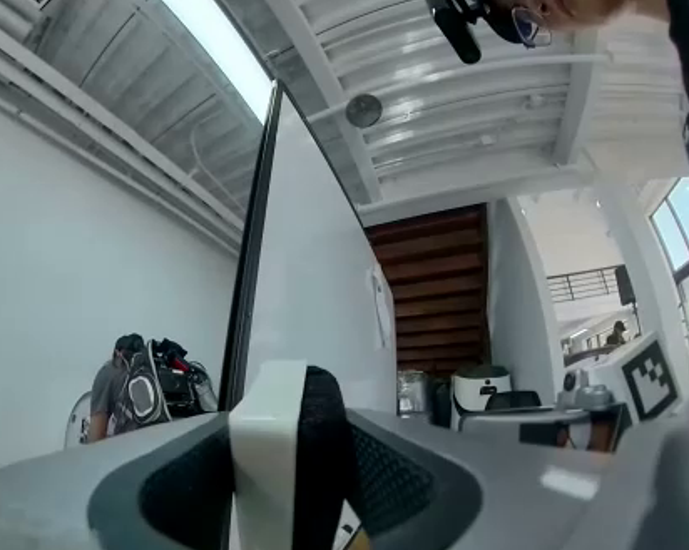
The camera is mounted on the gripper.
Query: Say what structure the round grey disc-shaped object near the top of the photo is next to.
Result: The round grey disc is next to the ceiling beams.
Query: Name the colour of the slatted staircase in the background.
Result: The slatted staircase is brown.
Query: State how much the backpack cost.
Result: Can't tell from the photo.
Query: At what distance from the camera does the spot at (278, 472) appear (millimeters)?
Result: About 68 mm.
